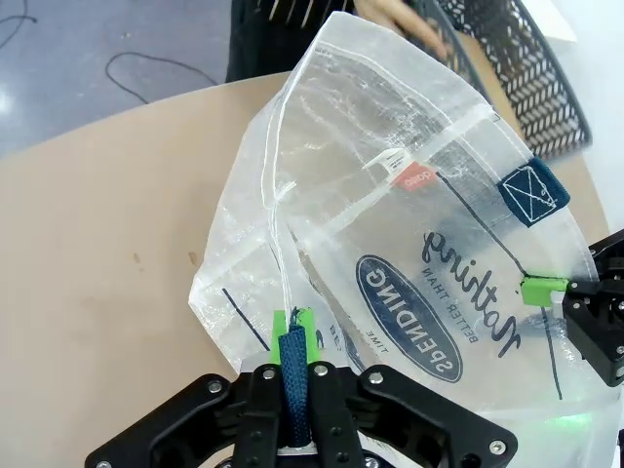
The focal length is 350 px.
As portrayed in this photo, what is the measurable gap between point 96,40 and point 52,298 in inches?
64.82

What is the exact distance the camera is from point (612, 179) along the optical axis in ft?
3.29

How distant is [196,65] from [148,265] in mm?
1395

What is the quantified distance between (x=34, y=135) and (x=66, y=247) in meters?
1.33

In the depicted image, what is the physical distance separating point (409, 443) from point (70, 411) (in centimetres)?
35.7

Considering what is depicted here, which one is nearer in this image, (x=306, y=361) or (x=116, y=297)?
(x=306, y=361)

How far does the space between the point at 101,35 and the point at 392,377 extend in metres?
1.93

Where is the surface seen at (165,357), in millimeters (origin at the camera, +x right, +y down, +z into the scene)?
(-156, 107, 323)

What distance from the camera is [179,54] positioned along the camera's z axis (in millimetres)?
1361

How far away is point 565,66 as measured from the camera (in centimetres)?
102.1

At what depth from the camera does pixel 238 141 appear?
0.39 m

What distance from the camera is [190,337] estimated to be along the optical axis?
13.20 inches

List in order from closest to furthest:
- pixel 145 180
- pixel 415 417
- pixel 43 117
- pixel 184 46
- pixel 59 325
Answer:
pixel 415 417 < pixel 59 325 < pixel 145 180 < pixel 43 117 < pixel 184 46

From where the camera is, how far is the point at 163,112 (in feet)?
1.21

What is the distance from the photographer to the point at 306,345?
0.398ft

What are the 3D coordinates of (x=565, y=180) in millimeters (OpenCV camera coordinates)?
(504, -145, 591)

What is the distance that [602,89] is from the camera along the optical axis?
2.995 ft

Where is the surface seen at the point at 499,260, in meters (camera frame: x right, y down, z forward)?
(0.114, 0.006, 0.202)

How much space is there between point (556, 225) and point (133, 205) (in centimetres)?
37.9

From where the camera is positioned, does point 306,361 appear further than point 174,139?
No

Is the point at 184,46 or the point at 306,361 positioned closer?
the point at 306,361

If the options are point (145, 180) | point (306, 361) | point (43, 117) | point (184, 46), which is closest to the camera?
point (306, 361)

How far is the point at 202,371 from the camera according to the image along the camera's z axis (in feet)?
1.09
